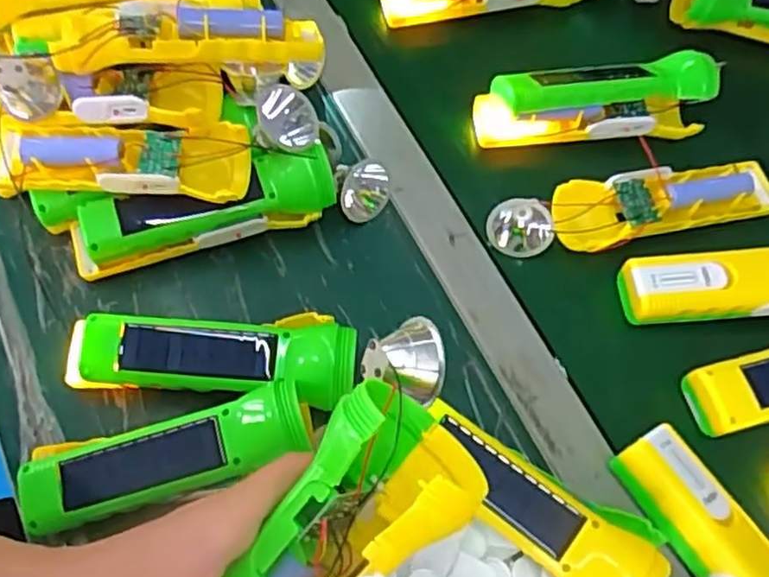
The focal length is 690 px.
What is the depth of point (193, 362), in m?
0.404
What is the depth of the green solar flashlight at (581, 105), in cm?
52.3
